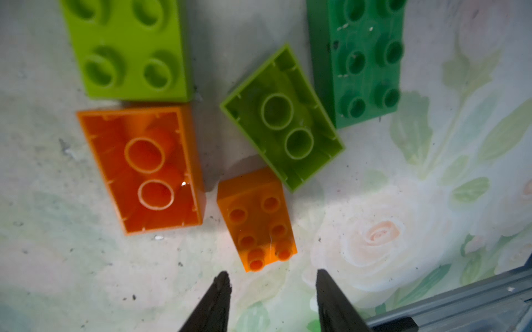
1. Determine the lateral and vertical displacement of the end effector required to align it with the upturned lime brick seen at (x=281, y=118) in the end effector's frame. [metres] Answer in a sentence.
To center the upturned lime brick seen at (x=281, y=118) on the tool axis, the gripper moves 0.005 m right and 0.072 m up.
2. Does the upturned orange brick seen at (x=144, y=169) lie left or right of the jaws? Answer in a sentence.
From the hand's current position, the upturned orange brick seen at (x=144, y=169) is to the left.
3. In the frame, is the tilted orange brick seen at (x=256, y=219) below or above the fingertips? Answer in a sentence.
The tilted orange brick seen at (x=256, y=219) appears above the fingertips in the frame.
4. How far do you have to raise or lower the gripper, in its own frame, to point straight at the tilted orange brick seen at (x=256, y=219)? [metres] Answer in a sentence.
In the gripper frame, the vertical correction needed to align with the tilted orange brick seen at (x=256, y=219) is 0.025 m up.
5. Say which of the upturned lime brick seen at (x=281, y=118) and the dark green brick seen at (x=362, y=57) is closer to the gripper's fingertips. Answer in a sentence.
Of the two candidates, the upturned lime brick seen at (x=281, y=118) and the dark green brick seen at (x=362, y=57), the one nearest the TCP is the upturned lime brick.
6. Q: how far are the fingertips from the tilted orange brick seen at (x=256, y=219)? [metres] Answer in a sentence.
Measured from the fingertips, the tilted orange brick seen at (x=256, y=219) is 0.029 m away.
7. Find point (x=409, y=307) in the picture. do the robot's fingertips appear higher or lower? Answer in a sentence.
The robot's fingertips are higher in the picture.
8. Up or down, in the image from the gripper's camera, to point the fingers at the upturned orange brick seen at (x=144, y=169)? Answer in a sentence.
To aim directly at the upturned orange brick seen at (x=144, y=169), the end effector must shift, in its own camera frame, up.
